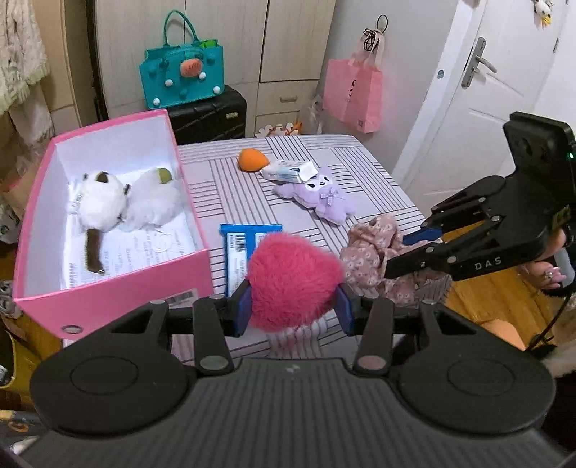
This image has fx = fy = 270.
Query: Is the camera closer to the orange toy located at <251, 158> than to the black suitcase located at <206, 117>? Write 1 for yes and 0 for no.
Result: 1
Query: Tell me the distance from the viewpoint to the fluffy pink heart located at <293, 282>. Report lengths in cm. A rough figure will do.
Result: 13cm.
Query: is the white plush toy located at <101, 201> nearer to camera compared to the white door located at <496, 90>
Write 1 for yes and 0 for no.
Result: 1
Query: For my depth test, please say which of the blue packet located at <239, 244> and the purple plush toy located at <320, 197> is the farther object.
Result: The purple plush toy.
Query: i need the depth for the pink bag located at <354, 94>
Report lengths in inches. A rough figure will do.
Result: 38in.
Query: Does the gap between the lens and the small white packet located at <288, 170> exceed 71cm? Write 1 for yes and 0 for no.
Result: 0
